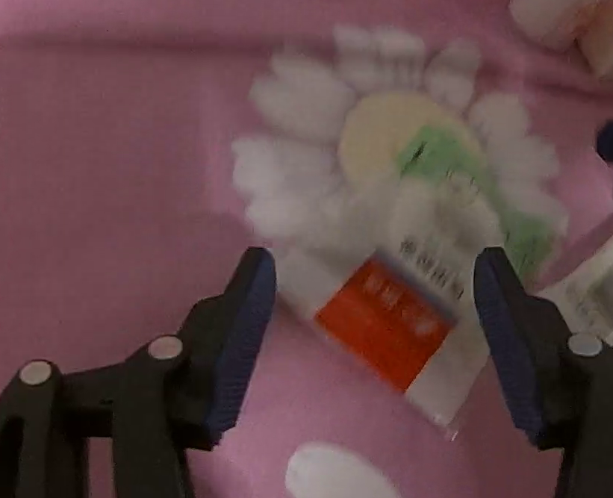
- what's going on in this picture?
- a dark two-fingered gripper is over a white packet with an orange-red label, lying on pink fabric with big white daisies.
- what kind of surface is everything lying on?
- pink fabric with white daisies
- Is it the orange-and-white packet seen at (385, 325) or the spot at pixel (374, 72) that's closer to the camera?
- It's the orange-and-white packet seen at (385, 325).
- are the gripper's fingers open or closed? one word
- open
